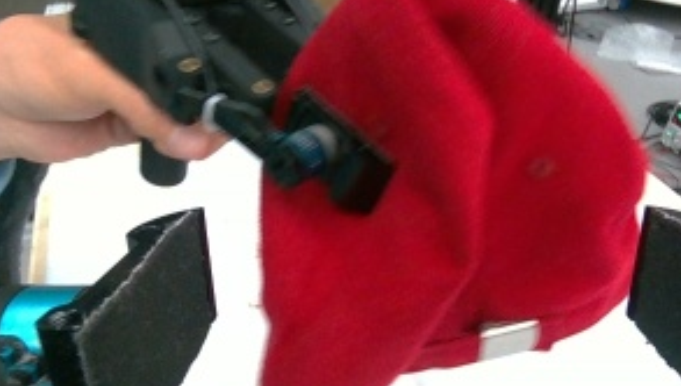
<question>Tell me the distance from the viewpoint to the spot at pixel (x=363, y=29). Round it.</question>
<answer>approx. 13cm</answer>
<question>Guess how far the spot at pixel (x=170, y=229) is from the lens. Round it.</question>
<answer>approx. 9cm</answer>
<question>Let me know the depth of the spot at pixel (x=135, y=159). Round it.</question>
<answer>approx. 52cm</answer>
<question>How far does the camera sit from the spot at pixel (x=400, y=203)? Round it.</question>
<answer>approx. 14cm</answer>
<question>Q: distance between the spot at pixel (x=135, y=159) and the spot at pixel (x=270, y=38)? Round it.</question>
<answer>approx. 38cm</answer>
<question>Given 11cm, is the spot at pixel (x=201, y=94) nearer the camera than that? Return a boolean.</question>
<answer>false</answer>
